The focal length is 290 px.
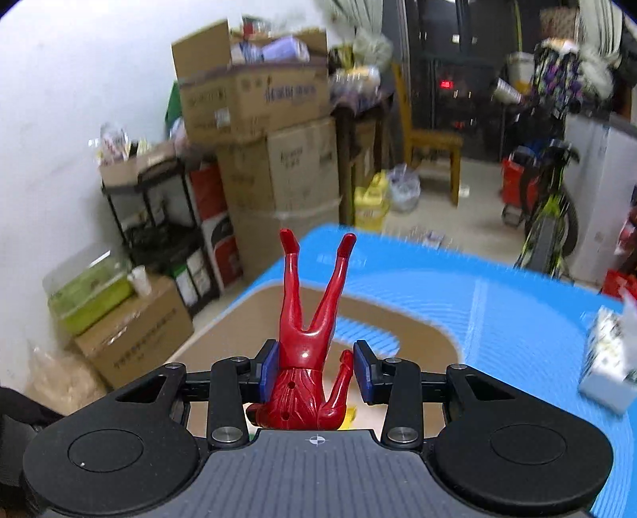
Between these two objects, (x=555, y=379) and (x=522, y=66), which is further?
(x=522, y=66)

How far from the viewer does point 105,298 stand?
78.7 centimetres

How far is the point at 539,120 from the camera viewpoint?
821mm

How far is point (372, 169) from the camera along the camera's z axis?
1588 mm

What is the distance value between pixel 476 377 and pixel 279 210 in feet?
2.96

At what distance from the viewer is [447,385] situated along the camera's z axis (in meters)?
0.09

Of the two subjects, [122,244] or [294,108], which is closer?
[294,108]

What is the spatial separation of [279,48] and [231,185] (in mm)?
502

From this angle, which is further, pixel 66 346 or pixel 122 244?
pixel 122 244

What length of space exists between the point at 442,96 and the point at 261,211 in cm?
255.9

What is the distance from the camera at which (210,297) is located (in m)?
1.17

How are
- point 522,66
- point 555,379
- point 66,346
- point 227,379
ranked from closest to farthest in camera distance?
point 227,379 < point 555,379 < point 66,346 < point 522,66

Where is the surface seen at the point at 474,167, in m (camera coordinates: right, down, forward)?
(1.523, -1.103, 2.436)

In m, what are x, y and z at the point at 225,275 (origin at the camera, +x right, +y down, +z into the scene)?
(-0.379, -0.024, 1.202)

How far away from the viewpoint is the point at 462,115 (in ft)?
7.81

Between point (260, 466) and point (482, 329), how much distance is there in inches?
15.66

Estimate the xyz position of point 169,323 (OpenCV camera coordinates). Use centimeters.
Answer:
(-50.6, 14.4, 92.1)

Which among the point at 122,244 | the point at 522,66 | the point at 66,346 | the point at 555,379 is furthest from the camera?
the point at 522,66

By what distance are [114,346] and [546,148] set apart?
1.34m

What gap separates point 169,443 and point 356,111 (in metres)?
1.16

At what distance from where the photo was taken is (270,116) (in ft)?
2.50

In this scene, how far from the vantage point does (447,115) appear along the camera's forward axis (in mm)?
2445

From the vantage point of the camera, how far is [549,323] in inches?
13.71
